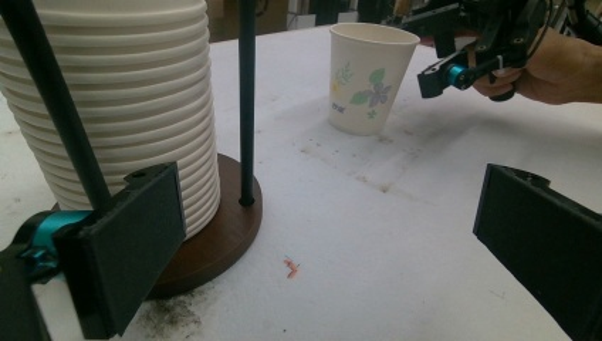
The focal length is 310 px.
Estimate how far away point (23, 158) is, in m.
0.20
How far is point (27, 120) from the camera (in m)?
0.10
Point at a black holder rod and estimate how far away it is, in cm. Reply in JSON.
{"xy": [36, 58], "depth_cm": 7.4}
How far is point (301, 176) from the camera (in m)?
0.21
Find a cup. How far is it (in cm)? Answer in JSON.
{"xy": [372, 47], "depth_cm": 22.3}
